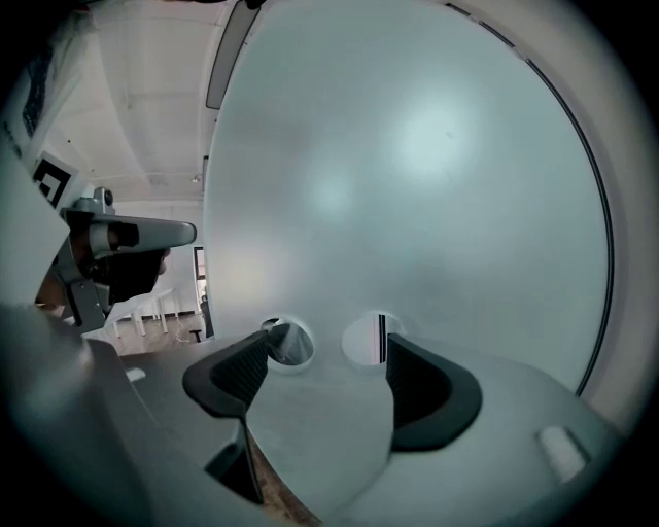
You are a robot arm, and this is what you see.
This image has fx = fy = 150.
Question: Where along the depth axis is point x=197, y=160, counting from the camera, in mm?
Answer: 1908 mm

